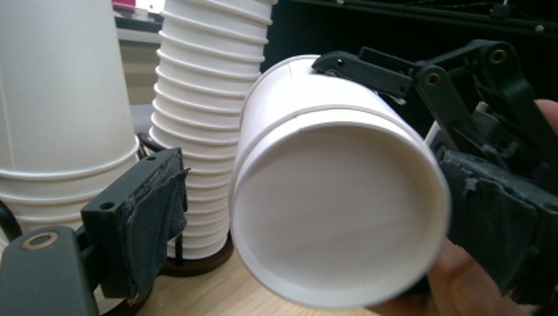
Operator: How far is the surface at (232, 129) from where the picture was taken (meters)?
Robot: about 0.238 meters
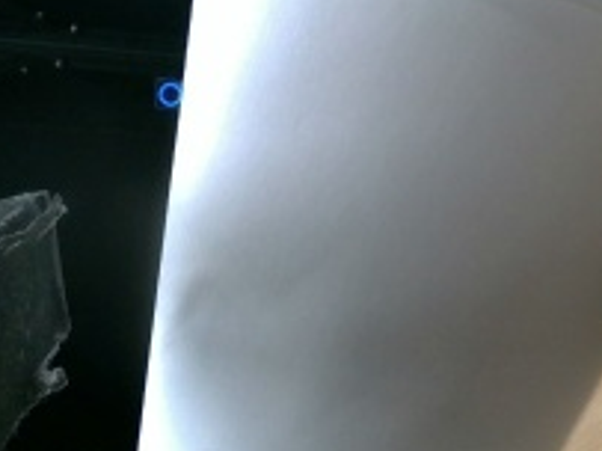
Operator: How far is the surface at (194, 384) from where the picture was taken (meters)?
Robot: about 0.089 meters
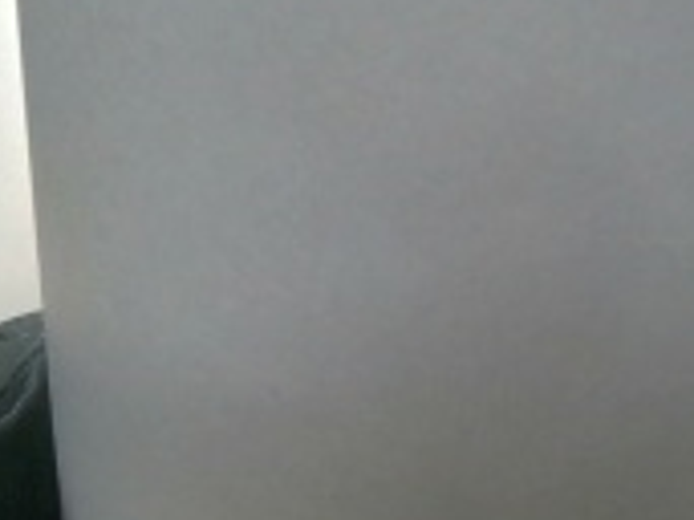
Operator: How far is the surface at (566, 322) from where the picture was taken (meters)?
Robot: about 0.048 meters
